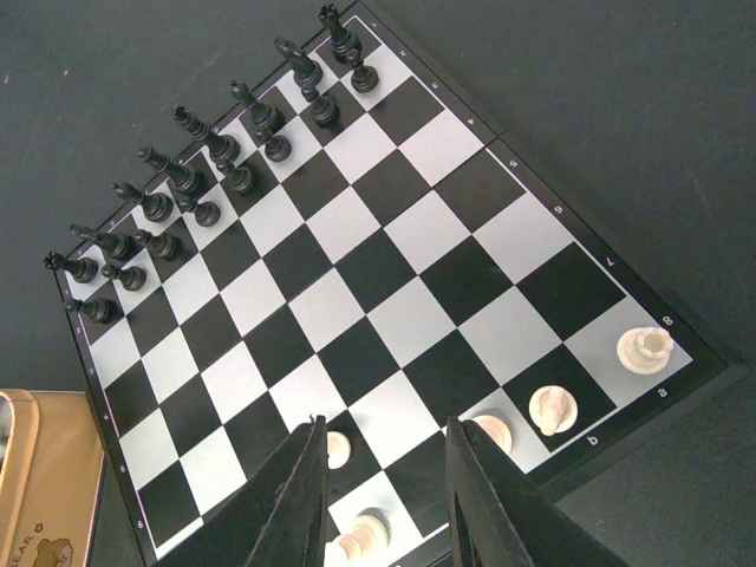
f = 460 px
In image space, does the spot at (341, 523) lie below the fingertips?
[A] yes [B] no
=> A
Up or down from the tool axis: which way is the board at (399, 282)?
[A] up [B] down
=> B
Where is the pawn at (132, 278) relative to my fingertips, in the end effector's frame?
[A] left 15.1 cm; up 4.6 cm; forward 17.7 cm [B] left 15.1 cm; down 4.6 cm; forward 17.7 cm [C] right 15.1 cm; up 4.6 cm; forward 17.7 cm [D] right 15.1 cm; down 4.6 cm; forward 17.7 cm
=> B
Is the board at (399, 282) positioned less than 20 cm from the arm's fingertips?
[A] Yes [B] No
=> A
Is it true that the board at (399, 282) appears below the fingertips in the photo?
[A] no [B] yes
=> A
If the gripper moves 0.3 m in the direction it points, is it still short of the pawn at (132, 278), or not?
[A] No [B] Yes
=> A
